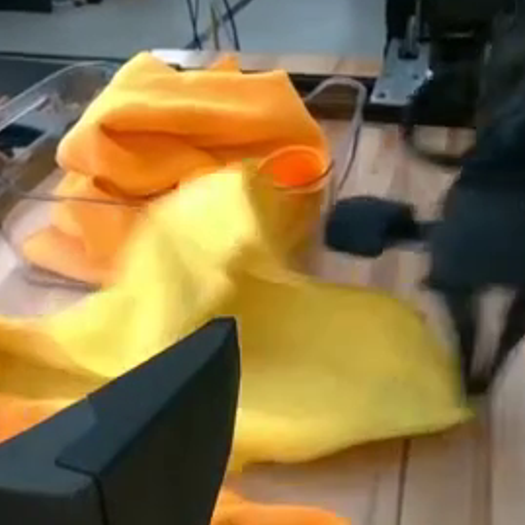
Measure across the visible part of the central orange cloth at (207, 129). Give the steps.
Real size ≈ 17.1 cm
Edges: (60, 196), (295, 91)
Size in the image = √((295 − 60)² + (196 − 91)²) = 257 px
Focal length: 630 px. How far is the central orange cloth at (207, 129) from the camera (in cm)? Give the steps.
Depth = focal length × real size / size in the image = 630 × 17.1 / 257 = 41.9 cm
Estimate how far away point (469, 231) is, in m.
0.26
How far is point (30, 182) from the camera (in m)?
0.48
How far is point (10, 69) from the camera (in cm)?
307.8
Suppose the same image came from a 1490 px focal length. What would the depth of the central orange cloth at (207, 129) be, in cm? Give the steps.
Depth = focal length × real size / size in the image = 1490 × 17.1 / 257 = 99.1 cm
